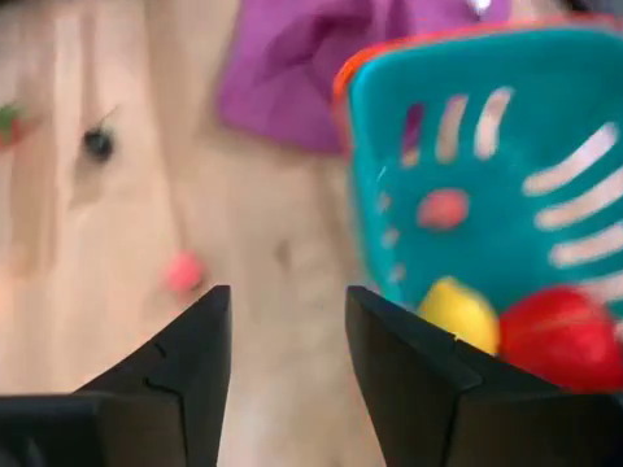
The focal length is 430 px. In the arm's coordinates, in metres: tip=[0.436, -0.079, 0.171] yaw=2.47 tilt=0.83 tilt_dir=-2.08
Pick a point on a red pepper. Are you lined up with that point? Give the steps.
Red pepper: pixel (560, 340)
Spot straight below the gripper: (325, 382)
Gap right in the image ≈ 0.120 m
Gap up in the image ≈ 0.012 m
Image right, in the arm's axes = (cos(yaw), sin(yaw)) = (cos(2.47), sin(2.47)) = (-0.783, 0.622)
Image up, in the arm's axes = (-sin(yaw), cos(yaw)) = (-0.622, -0.783)
Move = gap right · image right + gap up · image up = 0.120 · (-0.783, 0.622) + 0.012 · (-0.622, -0.783) = (-0.101, 0.065) m
Goal = tip + move = (0.436, -0.079) + (-0.101, 0.065) = (0.335, -0.014) m
Distance to move = √((-0.101)² + 0.065²) = 0.120 m
Lined up (within 0.02 m)? 0.120 ≥ 0.02, so no
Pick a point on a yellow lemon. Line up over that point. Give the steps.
Yellow lemon: pixel (456, 311)
Spot straight below the gripper: (325, 382)
Gap right in the image ≈ 0.076 m
Gap up in the image ≈ 0.031 m
Image right, in the arm's axes = (cos(yaw), sin(yaw)) = (cos(2.47), sin(2.47)) = (-0.783, 0.622)
Image up, in the arm's axes = (-sin(yaw), cos(yaw)) = (-0.622, -0.783)
Move = gap right · image right + gap up · image up = 0.076 · (-0.783, 0.622) + 0.031 · (-0.622, -0.783) = (-0.079, 0.023) m
Goal = tip + move = (0.436, -0.079) + (-0.079, 0.023) = (0.357, -0.056) m
Distance to move = √((-0.079)² + 0.023²) = 0.082 m
Lined up before the move (within 0.02 m)? 0.082 ≥ 0.02, so no
